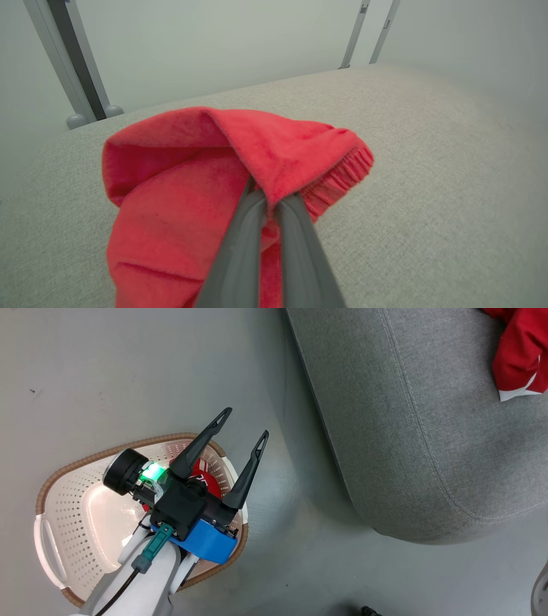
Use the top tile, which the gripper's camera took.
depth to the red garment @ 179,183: 4.3 inches
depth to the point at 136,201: 4.4 inches
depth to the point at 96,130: 10.7 inches
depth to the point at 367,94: 16.4 inches
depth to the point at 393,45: 37.6 inches
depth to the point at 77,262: 5.8 inches
